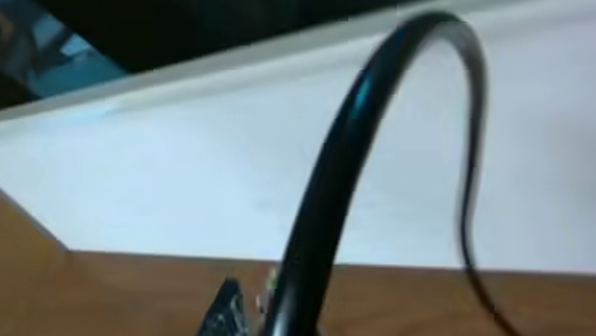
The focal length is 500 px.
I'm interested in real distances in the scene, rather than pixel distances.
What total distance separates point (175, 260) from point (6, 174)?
0.377 metres

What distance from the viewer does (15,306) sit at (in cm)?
100.2

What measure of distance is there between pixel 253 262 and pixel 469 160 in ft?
1.471

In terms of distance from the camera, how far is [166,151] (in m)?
0.715

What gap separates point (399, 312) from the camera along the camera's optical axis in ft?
2.282

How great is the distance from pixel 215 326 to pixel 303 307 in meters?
0.018

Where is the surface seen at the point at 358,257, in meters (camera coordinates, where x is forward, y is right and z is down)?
(0.753, 0.086, 0.132)

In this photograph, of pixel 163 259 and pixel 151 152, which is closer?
pixel 151 152

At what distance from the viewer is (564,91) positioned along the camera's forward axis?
456 millimetres

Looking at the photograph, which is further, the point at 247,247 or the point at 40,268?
the point at 40,268

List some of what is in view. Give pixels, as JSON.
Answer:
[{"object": "thick arm wire", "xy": [335, 180]}]

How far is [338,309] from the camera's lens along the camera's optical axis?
73.5 cm

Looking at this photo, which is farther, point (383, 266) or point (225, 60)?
point (383, 266)

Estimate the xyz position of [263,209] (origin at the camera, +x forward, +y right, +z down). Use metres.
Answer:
(0.748, -0.054, 0.061)

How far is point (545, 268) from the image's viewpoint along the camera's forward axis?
0.644 meters

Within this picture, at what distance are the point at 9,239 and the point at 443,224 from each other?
87.1cm

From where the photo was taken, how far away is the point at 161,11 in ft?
2.234

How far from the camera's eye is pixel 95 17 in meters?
0.715
